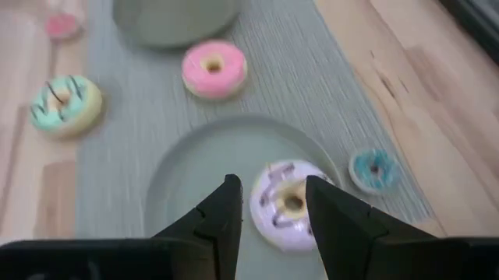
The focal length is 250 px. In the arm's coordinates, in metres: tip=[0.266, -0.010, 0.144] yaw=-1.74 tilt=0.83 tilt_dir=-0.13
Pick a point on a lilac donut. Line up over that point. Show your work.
Lilac donut: pixel (277, 204)
Spot straight below the gripper: (268, 227)
Gap right in the image ≈ 0.009 m
Gap up in the image ≈ 0.020 m
Image right, in the arm's axes = (cos(yaw), sin(yaw)) = (cos(-1.74), sin(-1.74)) = (-0.168, -0.986)
Image up, in the arm's axes = (-sin(yaw), cos(yaw)) = (0.986, -0.168)
Move = gap right × image right + gap up × image up = 0.009 × (-0.168, -0.986) + 0.020 × (0.986, -0.168) = (0.018, -0.012) m
Goal = tip + move = (0.266, -0.010) + (0.018, -0.012) = (0.284, -0.022) m
Distance to move = √(0.018² + (-0.012)²) = 0.022 m
Already lined up (within 0.02 m)? 0.022 ≥ 0.02, so no
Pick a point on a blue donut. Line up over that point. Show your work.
Blue donut: pixel (373, 166)
Spot straight below the gripper: (268, 227)
Gap right in the image ≈ 0.108 m
Gap up in the image ≈ 0.061 m
Image right, in the arm's axes = (cos(yaw), sin(yaw)) = (cos(-1.74), sin(-1.74)) = (-0.168, -0.986)
Image up, in the arm's axes = (-sin(yaw), cos(yaw)) = (0.986, -0.168)
Move = gap right × image right + gap up × image up = 0.108 × (-0.168, -0.986) + 0.061 × (0.986, -0.168) = (0.042, -0.117) m
Goal = tip + move = (0.266, -0.010) + (0.042, -0.117) = (0.308, -0.127) m
Distance to move = √(0.042² + (-0.117)²) = 0.124 m
Already lined up (within 0.02 m)? 0.124 ≥ 0.02, so no
